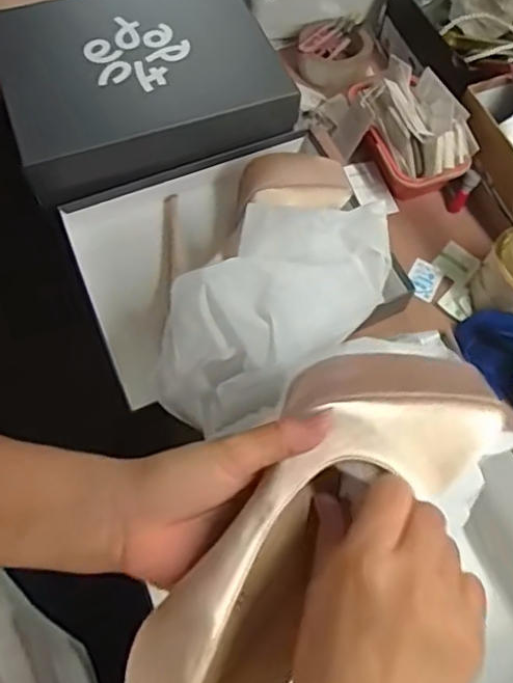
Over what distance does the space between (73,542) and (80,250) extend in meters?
0.387

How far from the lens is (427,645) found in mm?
288

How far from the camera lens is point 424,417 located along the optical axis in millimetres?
351

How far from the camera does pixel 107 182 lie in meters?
0.653

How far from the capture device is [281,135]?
27.74 inches

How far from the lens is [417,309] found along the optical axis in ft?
2.237

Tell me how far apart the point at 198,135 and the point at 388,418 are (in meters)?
0.417

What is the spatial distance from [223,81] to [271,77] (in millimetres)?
52

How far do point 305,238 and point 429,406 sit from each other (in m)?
0.267

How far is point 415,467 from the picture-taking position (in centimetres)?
35.0

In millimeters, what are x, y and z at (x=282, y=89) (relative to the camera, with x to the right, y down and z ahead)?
(30, -277, 643)

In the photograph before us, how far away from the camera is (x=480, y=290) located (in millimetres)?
658

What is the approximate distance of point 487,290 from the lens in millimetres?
645

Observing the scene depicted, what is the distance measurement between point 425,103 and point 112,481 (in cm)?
57.8

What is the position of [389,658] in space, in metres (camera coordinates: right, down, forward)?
(0.057, 0.125, 0.286)

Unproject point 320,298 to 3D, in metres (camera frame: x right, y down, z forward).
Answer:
(0.058, -0.043, 0.547)

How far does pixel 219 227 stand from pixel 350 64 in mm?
288

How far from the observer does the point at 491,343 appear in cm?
63.0
